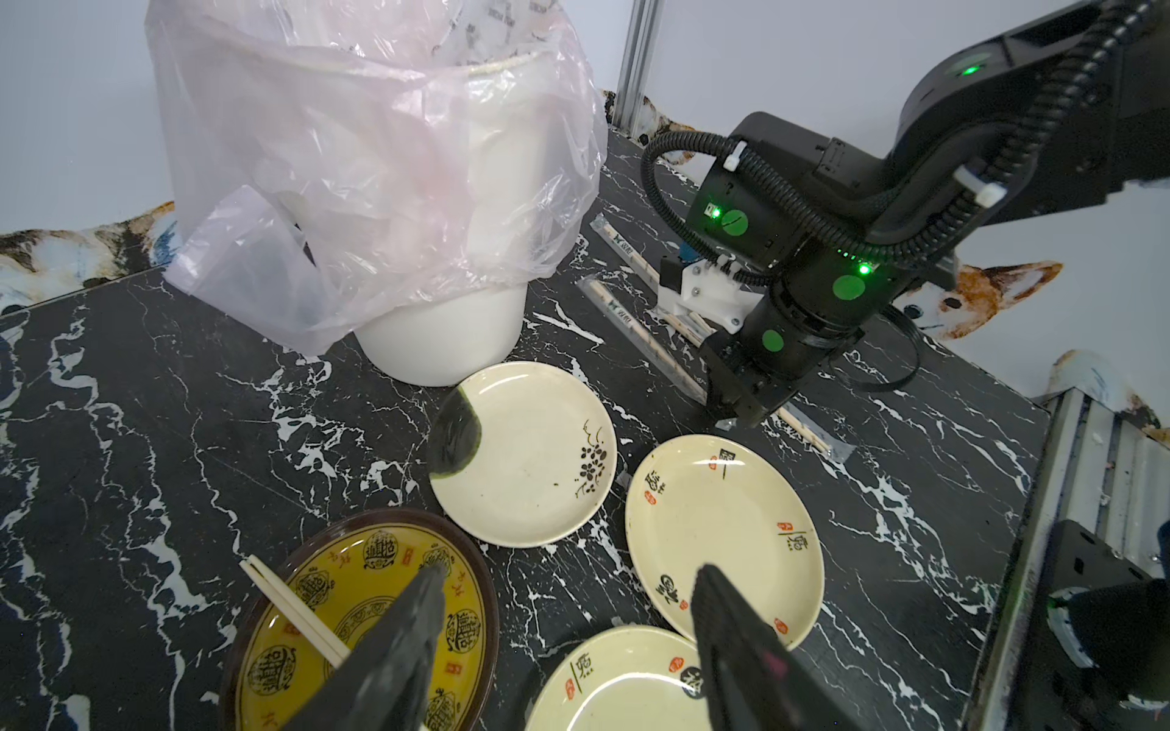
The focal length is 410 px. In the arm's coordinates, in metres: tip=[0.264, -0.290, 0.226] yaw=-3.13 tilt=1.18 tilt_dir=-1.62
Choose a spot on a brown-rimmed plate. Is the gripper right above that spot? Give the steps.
Brown-rimmed plate: pixel (367, 543)
Spot straight below the gripper: (524, 676)
Gap right in the picture ≈ -0.114 m
Gap up in the picture ≈ 0.067 m
Picture right, in the arm's axes = (cos(yaw), sin(yaw)) = (cos(-3.13), sin(-3.13)) = (-1.000, -0.012)
Picture up, in the arm's axes = (-sin(yaw), cos(yaw)) = (0.012, -1.000)
Move = gap right × picture right + gap up × picture up = -0.114 × (-1.000, -0.012) + 0.067 × (0.012, -1.000) = (0.115, -0.066) m
Target = tip + move = (0.264, -0.290) + (0.115, -0.066) = (0.379, -0.356) m
Distance to move = √(0.115² + (-0.066)²) = 0.133 m
Lined up (within 0.02 m)? 0.133 ≥ 0.02, so no
